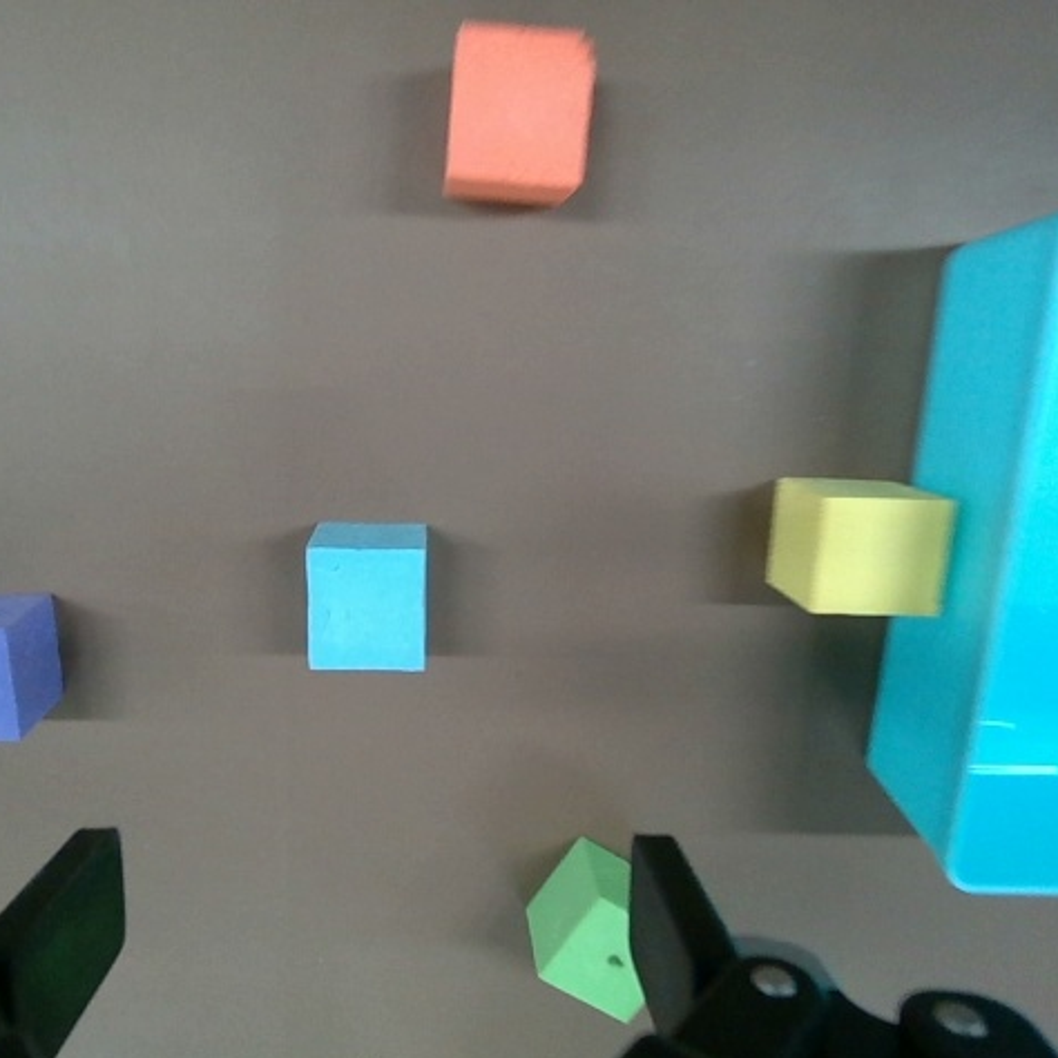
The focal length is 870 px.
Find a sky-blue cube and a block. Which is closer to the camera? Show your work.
Sky-blue cube: at (362, 568), depth ≈ 42.0 cm
Block: at (521, 79), depth ≈ 36.9 cm
Compare the depths: 36.9 < 42.0
Closer to the camera: block
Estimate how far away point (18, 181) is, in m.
0.43
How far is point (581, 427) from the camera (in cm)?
46.4
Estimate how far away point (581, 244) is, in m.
0.44
